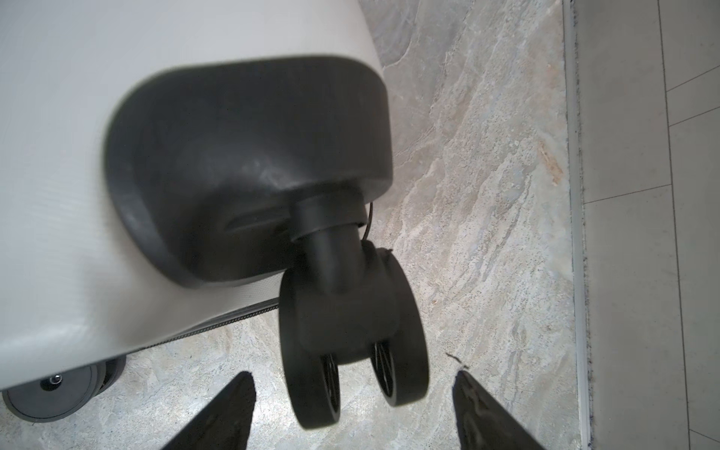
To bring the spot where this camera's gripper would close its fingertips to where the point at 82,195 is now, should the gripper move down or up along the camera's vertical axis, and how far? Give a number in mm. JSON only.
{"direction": "up", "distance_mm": 60}

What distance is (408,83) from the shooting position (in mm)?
295

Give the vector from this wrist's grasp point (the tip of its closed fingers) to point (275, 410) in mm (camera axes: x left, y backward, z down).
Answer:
(70, -159, 106)

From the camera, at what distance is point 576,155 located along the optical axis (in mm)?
315

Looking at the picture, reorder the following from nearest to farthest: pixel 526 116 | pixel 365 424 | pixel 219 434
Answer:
pixel 219 434, pixel 365 424, pixel 526 116

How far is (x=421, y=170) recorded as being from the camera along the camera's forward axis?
0.949 feet

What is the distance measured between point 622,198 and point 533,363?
0.676 feet

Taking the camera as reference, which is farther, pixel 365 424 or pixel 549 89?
pixel 549 89

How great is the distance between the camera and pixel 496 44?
312mm

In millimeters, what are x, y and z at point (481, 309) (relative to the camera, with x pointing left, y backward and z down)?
(-153, -287, 71)

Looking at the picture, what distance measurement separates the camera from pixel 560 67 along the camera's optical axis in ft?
1.052

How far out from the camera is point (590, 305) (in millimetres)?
306

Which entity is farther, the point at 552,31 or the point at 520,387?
the point at 552,31

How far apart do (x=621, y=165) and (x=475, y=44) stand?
8.63 inches

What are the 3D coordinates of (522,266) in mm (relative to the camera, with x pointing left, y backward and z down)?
(-207, -297, 26)

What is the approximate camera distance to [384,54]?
29.4 centimetres

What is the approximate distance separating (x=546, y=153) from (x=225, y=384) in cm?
43.7

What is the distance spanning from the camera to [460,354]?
0.918ft

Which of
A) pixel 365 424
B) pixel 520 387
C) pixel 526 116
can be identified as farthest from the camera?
pixel 526 116

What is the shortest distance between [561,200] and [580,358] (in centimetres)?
17.8

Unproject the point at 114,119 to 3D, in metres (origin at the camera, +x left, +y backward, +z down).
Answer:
(0.047, -0.051, -0.024)

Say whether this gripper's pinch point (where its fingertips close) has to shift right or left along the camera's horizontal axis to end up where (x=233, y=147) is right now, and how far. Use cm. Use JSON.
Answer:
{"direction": "left", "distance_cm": 2.2}

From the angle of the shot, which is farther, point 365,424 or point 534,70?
point 534,70

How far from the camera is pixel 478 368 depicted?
281 mm

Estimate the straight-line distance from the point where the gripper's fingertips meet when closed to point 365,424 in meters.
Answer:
0.212

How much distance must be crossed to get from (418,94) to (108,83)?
30.6 centimetres

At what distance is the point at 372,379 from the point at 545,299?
0.222m
